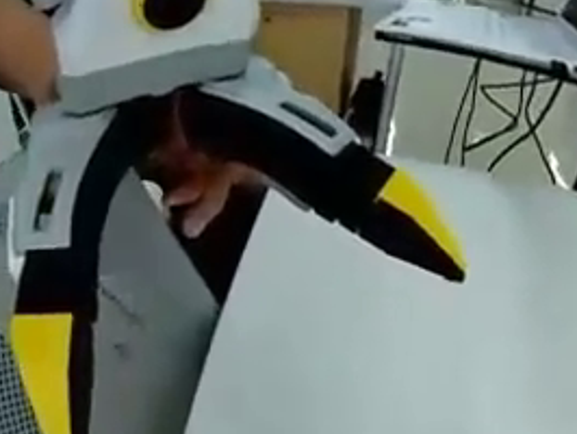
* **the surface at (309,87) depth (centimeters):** 189.5
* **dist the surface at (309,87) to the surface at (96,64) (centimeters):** 181.9
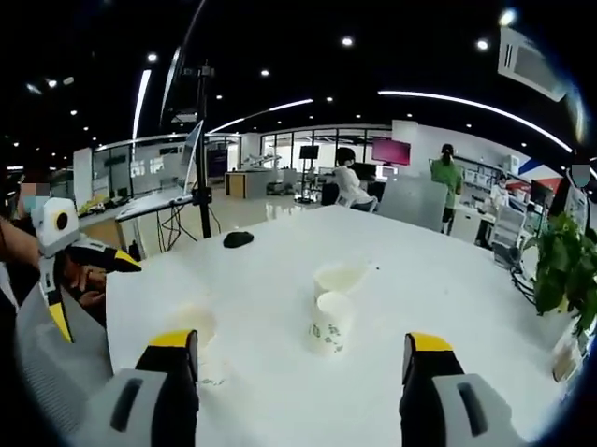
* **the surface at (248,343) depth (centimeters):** 25.0
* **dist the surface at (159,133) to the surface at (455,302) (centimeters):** 686.0
